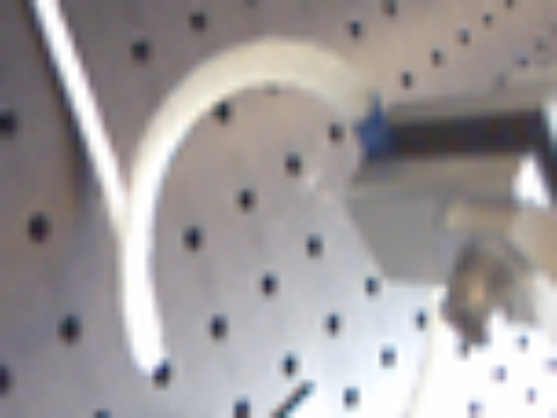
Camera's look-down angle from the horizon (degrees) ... 48
